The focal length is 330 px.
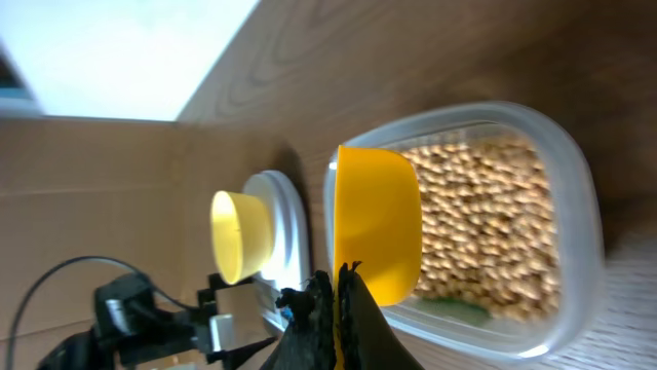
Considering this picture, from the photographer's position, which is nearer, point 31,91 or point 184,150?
point 31,91

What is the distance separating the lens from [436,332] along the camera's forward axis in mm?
171

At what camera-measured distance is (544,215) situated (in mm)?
154

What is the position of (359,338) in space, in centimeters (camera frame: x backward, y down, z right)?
(-6.2, 2.9, 0.6)

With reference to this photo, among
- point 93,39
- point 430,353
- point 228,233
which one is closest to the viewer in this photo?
point 430,353

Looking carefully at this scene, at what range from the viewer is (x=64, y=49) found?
0.62 m

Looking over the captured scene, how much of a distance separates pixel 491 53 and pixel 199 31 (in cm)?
52.8

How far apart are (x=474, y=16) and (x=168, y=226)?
1096 millimetres

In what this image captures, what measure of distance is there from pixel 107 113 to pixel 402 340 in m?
1.06

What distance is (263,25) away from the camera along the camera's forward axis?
1.656ft

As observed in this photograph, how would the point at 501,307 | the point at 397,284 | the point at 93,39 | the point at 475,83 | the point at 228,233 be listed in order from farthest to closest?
1. the point at 93,39
2. the point at 228,233
3. the point at 475,83
4. the point at 501,307
5. the point at 397,284

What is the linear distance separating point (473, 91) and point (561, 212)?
0.12m

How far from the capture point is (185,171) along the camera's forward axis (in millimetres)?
1015

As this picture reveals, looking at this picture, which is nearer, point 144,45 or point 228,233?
point 228,233

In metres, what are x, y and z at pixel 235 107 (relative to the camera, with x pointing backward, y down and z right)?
(-0.621, -0.141, -0.168)

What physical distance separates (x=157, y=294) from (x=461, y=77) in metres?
0.43

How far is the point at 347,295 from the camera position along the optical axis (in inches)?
3.10

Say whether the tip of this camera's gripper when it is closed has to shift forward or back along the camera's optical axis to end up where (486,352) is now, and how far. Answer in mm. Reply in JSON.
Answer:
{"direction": "forward", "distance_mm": 52}

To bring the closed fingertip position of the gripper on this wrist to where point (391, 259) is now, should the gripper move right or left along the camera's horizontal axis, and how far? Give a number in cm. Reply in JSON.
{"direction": "right", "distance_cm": 2.3}

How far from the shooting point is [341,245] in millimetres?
108

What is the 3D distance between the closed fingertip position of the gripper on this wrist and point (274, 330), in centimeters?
46.7

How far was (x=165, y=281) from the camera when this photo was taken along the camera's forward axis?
107.4 centimetres

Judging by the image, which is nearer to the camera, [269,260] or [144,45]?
[269,260]

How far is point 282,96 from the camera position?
0.46 metres

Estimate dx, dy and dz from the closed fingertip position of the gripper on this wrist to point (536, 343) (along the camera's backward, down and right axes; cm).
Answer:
(-3.8, 3.0, 8.5)

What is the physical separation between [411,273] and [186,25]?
60.1 cm

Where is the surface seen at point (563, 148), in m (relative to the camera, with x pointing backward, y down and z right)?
(-0.125, -0.013, 0.090)
